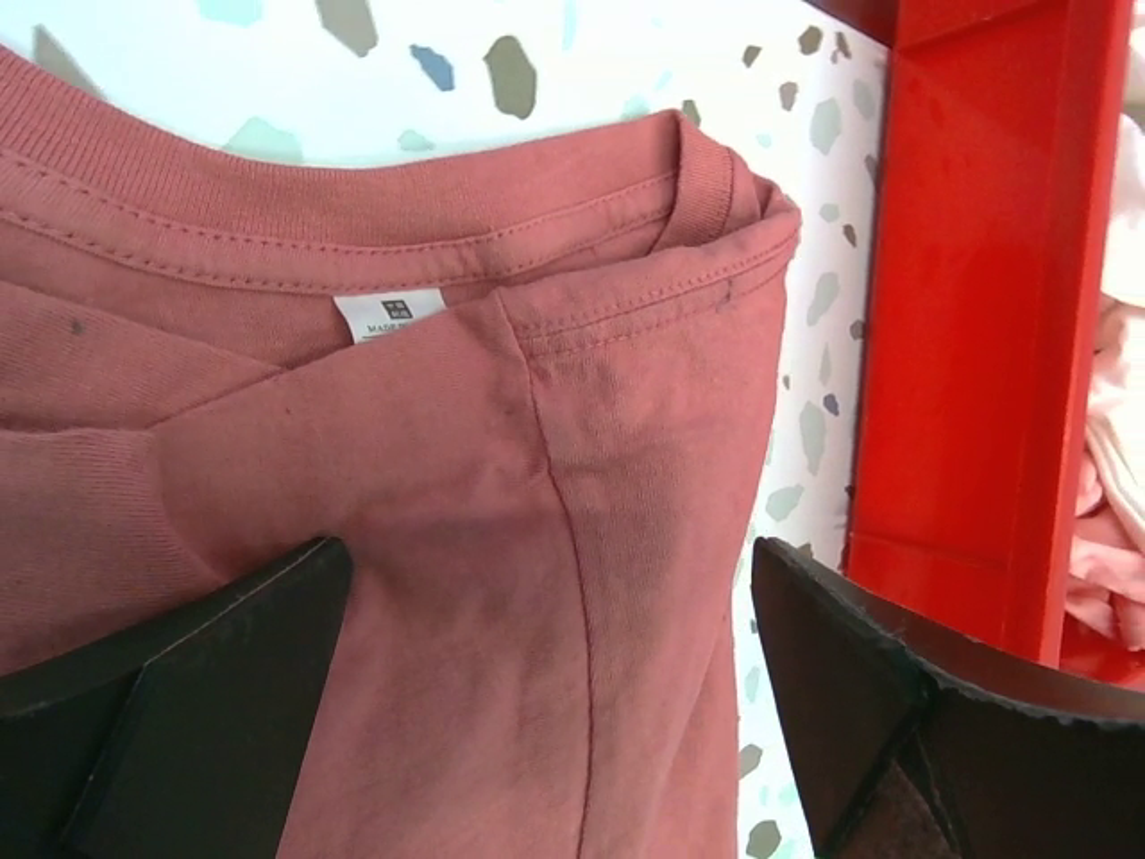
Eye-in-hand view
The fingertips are 1.2 inches off the table.
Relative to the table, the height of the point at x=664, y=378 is 1.0 inches.
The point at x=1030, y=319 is 2.4 inches above the table.
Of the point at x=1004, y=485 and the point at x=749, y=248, the point at x=1004, y=485 is higher.
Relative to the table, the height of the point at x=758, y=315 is 1.1 inches.
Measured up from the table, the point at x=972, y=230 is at 1.6 inches.
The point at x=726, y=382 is 1.1 inches above the table.
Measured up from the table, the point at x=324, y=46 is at 0.0 inches.
